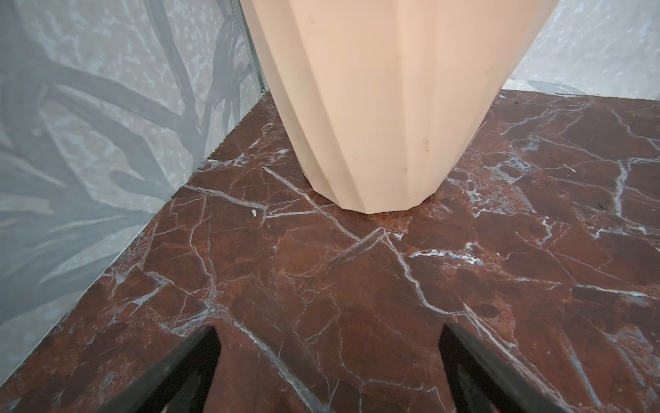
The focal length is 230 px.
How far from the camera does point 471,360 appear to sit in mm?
74

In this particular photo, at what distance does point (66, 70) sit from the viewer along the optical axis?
0.20 meters

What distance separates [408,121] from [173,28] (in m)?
0.32

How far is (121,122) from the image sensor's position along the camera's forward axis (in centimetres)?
24.6

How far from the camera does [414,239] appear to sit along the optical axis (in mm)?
198

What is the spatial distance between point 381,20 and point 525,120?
303 mm

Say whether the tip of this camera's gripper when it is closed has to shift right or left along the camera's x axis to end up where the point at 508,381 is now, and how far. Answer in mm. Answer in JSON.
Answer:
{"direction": "right", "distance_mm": 48}

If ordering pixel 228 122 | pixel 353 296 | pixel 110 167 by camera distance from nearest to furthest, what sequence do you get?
pixel 353 296 < pixel 110 167 < pixel 228 122

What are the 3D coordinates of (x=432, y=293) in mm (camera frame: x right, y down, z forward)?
(76, 61, 170)

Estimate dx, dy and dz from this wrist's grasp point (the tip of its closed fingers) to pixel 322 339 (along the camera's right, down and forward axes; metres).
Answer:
(-0.005, 0.034, 0.061)

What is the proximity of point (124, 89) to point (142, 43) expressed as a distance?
0.05 metres

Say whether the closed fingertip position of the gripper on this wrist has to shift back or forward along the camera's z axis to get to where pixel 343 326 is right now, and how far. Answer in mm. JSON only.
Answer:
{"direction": "forward", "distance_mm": 65}

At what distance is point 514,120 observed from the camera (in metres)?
0.29

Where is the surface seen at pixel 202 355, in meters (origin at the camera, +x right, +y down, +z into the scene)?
(-0.047, 0.052, 0.085)

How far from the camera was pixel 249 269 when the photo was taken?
19.1cm

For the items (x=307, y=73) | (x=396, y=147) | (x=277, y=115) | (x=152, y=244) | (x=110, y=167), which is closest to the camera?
(x=307, y=73)

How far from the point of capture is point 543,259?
0.18 metres

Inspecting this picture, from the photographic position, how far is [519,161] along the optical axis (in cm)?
24.7

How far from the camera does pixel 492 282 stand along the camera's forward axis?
172mm

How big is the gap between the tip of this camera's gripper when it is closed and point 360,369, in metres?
0.07

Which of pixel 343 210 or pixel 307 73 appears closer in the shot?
pixel 307 73

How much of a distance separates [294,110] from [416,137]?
0.263ft

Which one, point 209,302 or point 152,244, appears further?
point 152,244

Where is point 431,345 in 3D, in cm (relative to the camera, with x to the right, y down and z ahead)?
(6.6, 8.5, 15.0)

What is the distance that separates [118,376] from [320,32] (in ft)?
0.74

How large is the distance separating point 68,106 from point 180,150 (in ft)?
0.38

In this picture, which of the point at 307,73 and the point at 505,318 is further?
the point at 505,318
